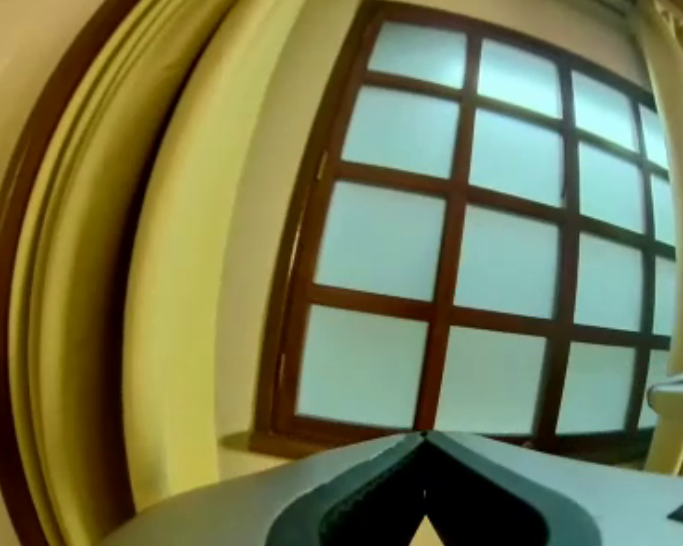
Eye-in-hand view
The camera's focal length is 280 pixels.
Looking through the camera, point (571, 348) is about 46 centimetres away.
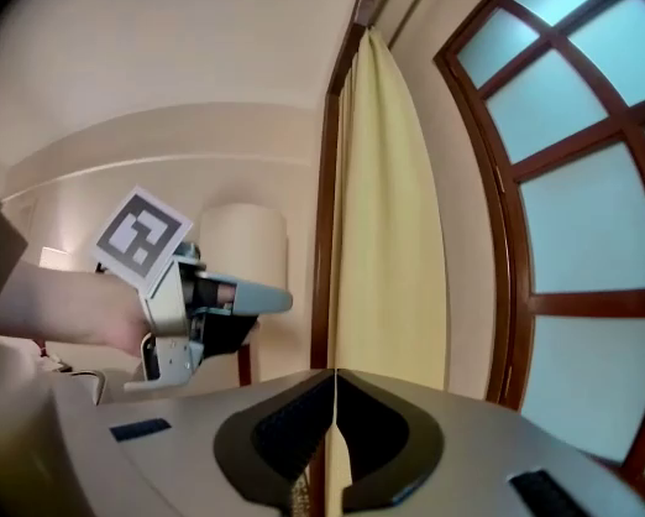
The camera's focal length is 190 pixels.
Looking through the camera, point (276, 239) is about 82 centimetres away.
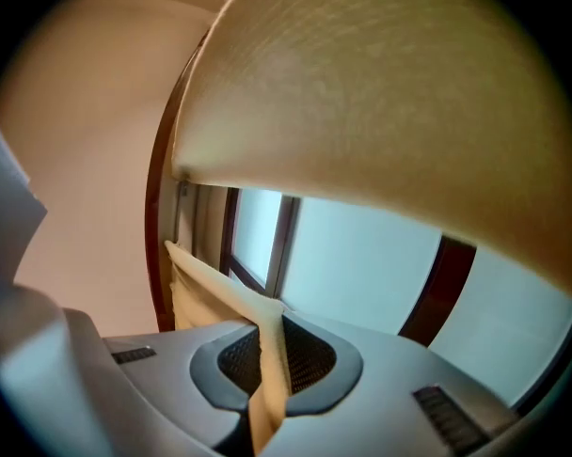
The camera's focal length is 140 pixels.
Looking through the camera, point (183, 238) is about 75 centimetres away.
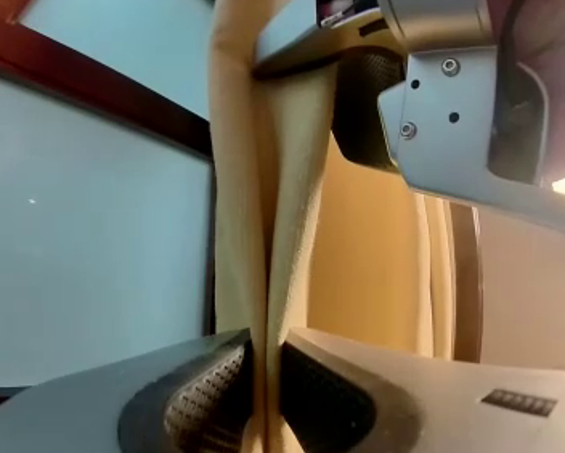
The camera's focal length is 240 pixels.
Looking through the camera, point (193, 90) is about 24 centimetres away.
